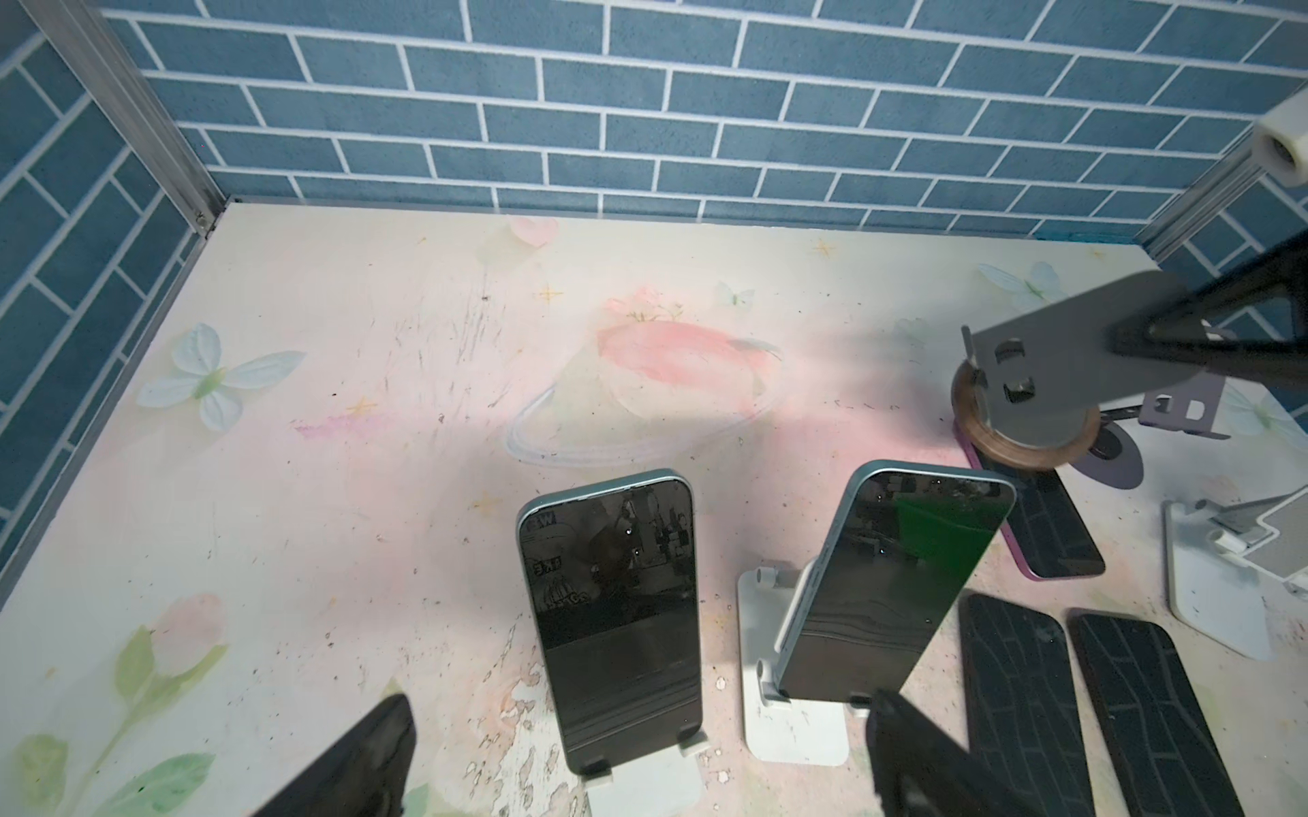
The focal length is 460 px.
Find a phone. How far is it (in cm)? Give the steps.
Position in the image: (612, 621)
Edges: (539, 643), (696, 608)
Apparent span = √((696 - 539)² + (643 - 608)²) = 161 px
Physical span ≈ 6.9 cm
Depth = focal length × physical span / apparent span = 460 × 6.9 / 161 = 19.7 cm
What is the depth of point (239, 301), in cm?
42.7
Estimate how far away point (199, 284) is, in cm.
43.3
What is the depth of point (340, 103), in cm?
46.0
